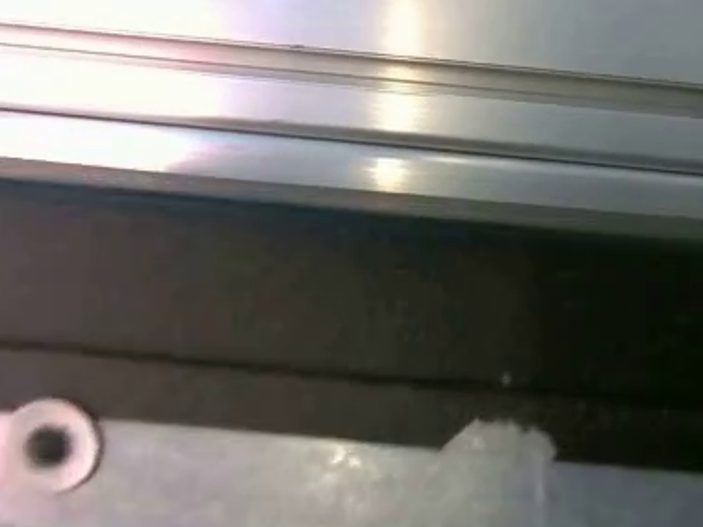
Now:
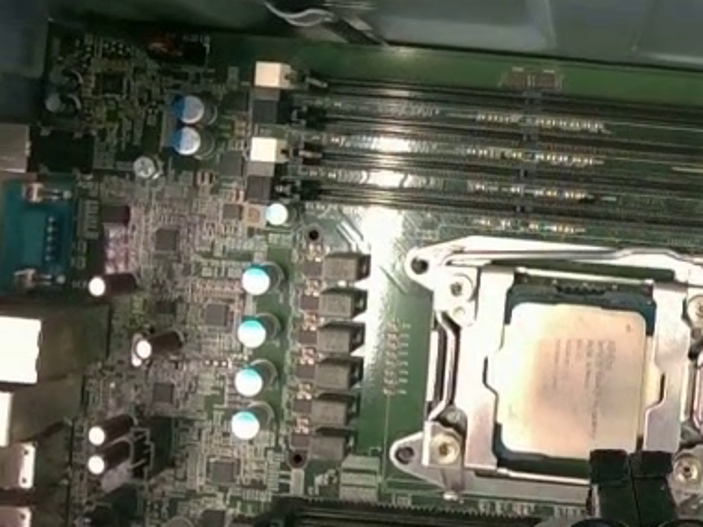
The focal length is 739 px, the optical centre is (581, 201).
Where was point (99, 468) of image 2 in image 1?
out of view
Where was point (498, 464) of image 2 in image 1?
out of view
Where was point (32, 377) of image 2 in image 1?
out of view
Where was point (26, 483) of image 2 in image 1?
out of view
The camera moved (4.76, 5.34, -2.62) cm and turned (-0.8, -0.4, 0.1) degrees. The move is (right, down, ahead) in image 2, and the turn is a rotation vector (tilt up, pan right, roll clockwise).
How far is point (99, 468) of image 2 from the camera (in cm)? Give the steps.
Match in image 1: out of view, so can't triangulate
Depth ≈ 20.2 cm
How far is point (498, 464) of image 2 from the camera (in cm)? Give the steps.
Match in image 1: out of view, so can't triangulate
Depth ≈ 21.0 cm
